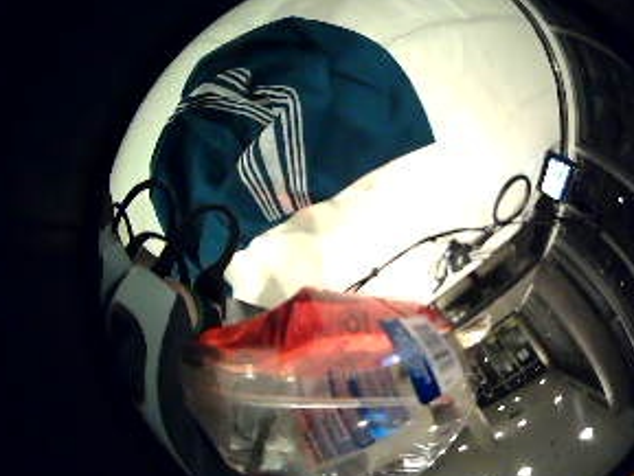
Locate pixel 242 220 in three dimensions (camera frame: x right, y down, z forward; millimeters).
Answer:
(-121, -27, 277)

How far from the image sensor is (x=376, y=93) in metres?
0.180

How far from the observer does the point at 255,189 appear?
0.828 ft

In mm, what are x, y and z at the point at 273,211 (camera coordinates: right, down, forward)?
(-69, -39, 275)

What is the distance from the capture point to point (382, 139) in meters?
0.218

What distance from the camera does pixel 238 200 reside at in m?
0.259

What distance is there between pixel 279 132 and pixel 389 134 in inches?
5.88

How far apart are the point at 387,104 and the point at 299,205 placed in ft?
0.629

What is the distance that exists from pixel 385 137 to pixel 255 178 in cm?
18.9

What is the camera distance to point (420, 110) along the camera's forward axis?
0.186 m

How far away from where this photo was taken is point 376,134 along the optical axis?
0.215 m

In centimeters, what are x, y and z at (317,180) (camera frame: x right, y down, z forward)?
(-0.3, -8.0, 25.3)

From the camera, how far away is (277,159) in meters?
0.231

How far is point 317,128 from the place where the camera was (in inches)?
8.31

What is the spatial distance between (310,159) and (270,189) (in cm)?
7.0

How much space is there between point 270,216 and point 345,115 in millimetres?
178

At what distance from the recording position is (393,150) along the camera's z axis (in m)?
0.226

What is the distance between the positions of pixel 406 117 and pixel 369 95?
0.063 metres
